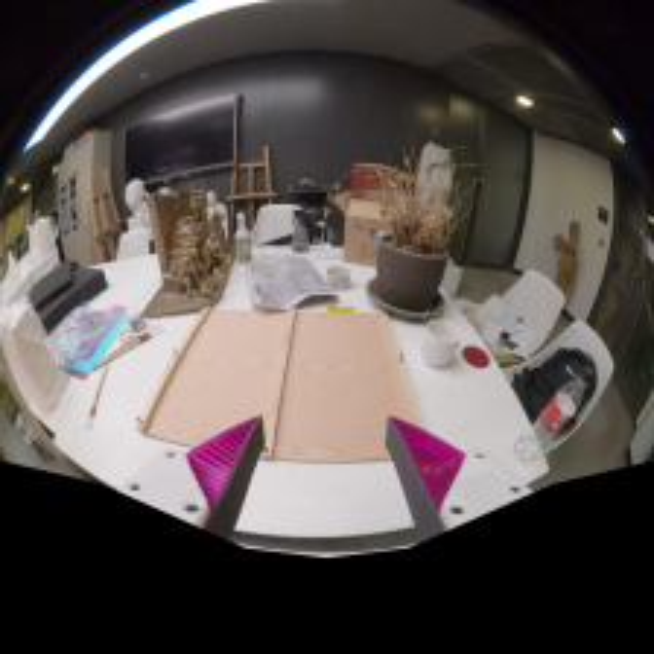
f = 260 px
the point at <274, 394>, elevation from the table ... 18 mm
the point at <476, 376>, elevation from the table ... 0 mm
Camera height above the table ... 420 mm
